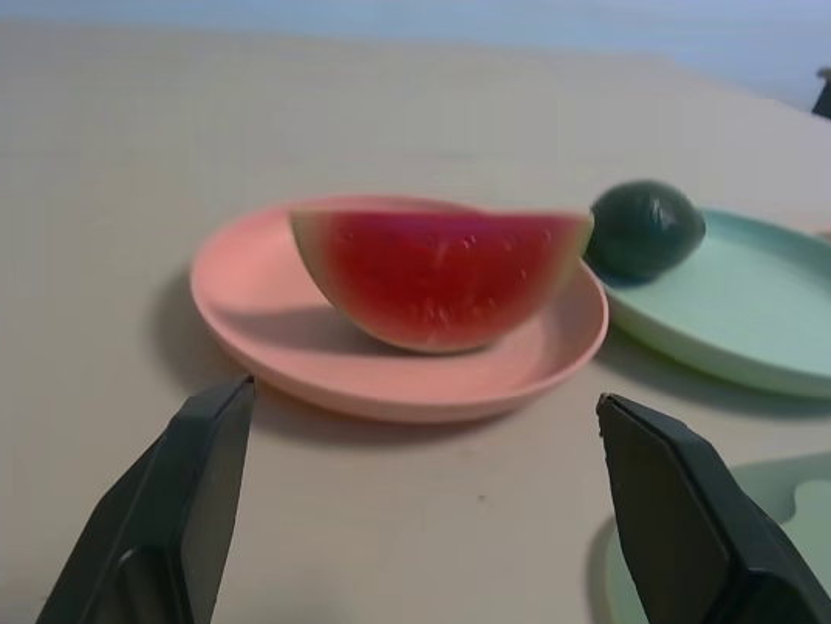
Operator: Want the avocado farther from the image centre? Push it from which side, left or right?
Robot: left
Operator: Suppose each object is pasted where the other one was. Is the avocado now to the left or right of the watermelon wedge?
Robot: left
